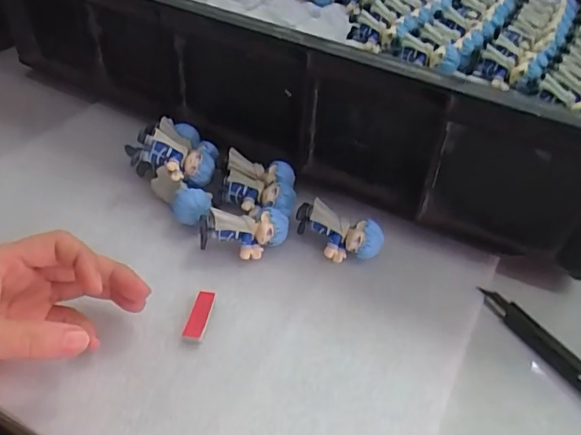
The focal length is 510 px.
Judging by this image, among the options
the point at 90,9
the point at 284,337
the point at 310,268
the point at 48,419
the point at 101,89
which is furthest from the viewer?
the point at 101,89

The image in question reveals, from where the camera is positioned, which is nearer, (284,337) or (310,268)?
(284,337)

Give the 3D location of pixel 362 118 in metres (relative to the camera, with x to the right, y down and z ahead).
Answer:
(0.053, -0.073, 0.378)

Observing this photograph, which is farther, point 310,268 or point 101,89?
point 101,89

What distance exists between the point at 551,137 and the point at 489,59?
0.645ft

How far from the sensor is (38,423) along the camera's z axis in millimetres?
268

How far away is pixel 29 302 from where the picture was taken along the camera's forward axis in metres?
0.294

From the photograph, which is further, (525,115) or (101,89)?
(101,89)

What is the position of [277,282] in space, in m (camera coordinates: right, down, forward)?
(-0.009, 0.045, 0.353)

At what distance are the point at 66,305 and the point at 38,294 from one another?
0.023m

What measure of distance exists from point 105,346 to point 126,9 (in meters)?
0.279

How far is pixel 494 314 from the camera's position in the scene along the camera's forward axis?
1.107ft

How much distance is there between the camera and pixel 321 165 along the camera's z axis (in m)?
0.415

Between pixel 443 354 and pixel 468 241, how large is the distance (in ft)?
0.334

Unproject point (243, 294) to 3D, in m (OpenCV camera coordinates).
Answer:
(-0.032, 0.052, 0.341)

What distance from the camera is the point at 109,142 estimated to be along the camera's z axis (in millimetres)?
464

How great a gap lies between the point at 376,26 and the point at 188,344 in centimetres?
36.8

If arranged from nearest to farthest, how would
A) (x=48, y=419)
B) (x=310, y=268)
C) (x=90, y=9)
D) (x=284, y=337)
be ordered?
(x=48, y=419) → (x=284, y=337) → (x=310, y=268) → (x=90, y=9)

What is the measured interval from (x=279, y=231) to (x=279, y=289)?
0.140ft

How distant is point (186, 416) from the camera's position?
0.900 ft

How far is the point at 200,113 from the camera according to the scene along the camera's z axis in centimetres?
45.8

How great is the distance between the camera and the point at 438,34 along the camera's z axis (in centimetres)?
49.2

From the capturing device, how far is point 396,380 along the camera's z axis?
0.295 m
